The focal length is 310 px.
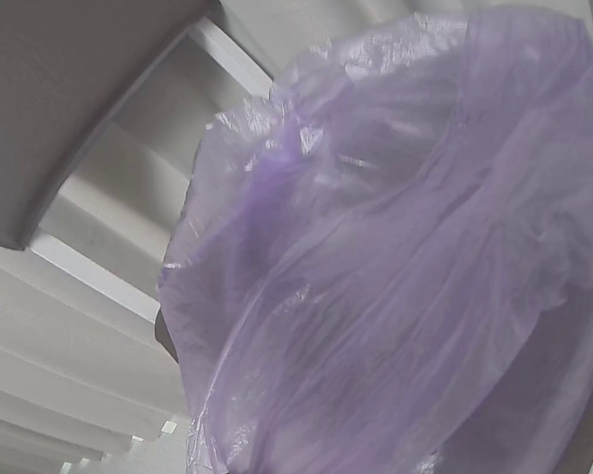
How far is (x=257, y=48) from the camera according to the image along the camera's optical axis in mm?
385

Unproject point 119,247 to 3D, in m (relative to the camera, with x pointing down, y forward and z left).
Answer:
(0.005, 0.431, 0.271)

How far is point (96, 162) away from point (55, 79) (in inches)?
5.17

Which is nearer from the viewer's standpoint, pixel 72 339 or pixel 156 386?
pixel 72 339

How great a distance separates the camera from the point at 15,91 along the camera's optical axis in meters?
0.22

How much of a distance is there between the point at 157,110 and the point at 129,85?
0.06 metres

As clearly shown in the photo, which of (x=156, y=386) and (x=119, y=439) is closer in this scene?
(x=156, y=386)

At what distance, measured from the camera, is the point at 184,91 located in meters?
0.40

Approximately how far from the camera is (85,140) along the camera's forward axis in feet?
0.90

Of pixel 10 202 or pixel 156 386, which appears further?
pixel 156 386

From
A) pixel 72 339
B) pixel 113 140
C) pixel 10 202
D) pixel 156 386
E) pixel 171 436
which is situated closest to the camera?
pixel 10 202

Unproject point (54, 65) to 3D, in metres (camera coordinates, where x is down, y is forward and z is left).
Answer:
(-0.190, 0.243, 0.228)

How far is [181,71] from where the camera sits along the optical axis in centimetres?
38.5

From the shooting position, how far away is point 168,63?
366 mm

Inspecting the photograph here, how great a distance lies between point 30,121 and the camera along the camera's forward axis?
229 mm

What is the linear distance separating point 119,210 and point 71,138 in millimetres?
165

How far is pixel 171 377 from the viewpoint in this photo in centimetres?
62.5

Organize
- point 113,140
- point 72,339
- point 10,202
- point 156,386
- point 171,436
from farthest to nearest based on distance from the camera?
point 171,436, point 156,386, point 72,339, point 113,140, point 10,202

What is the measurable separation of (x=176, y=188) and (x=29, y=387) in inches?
24.53

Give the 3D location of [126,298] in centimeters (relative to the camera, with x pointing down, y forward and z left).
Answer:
(6.4, 31.2, 19.2)

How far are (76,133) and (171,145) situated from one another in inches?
5.41

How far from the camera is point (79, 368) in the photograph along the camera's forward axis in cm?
48.8

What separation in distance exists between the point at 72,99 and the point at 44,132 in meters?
0.04
